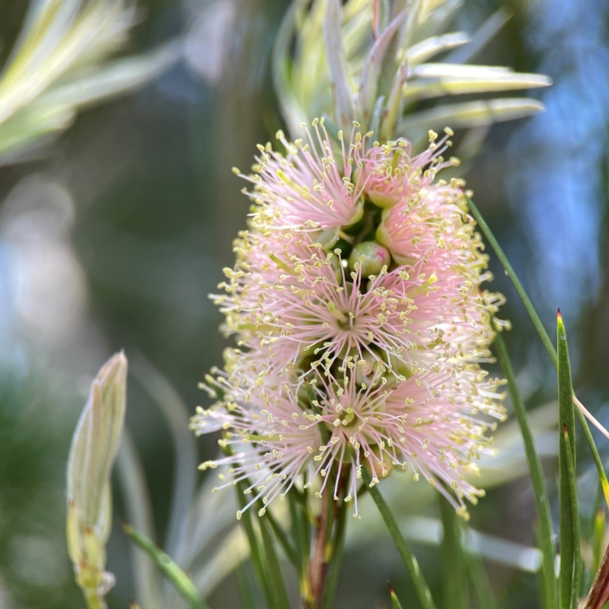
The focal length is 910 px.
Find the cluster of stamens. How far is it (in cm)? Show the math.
Location: (353, 324)
Opposite edges: (356, 123), (356, 516)
Size in pixels = 516 - 123 = 393 px
True size ≈ 4.4 cm
Depth = focal length * true size / size in pixels = 910 * 4.4 / 393 = 10.2 cm
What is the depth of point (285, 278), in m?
0.10
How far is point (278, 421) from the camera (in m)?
0.10
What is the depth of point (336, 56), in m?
0.10
